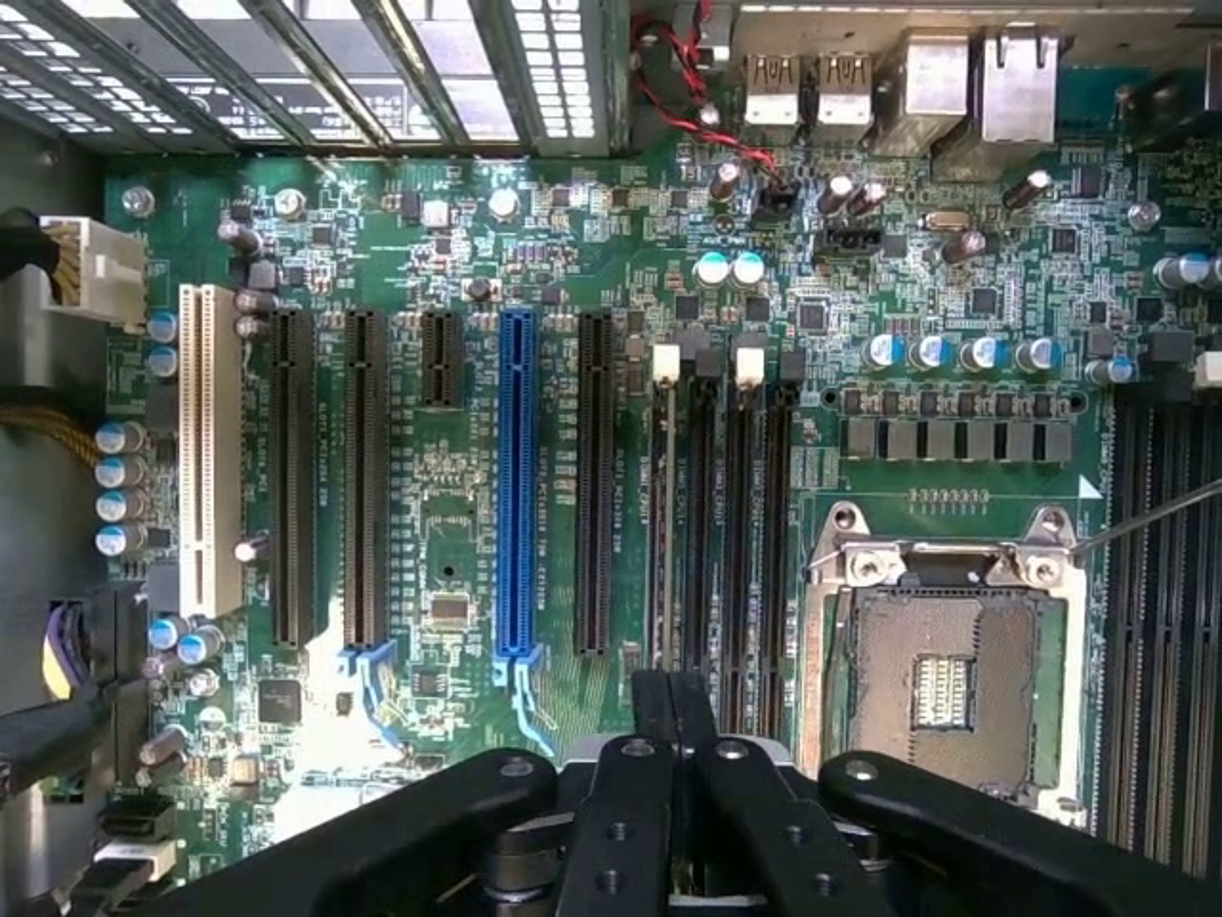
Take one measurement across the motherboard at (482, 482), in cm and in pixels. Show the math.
True size ≈ 26.9 cm
Opposite edges: (107, 505), (1111, 445)
Apparent size = sqrt((1111 - 107)^2 + (505 - 445)^2) = 1006 px
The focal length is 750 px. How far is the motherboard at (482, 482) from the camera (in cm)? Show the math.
Depth = focal length * true size / apparent size = 750 * 26.9 / 1006 = 20.1 cm
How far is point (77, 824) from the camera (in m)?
0.202
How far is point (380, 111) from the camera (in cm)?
18.0
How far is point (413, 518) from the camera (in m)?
0.206
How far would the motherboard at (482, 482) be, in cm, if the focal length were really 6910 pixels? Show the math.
Depth = focal length * true size / apparent size = 6910 * 26.9 / 1006 = 184.8 cm
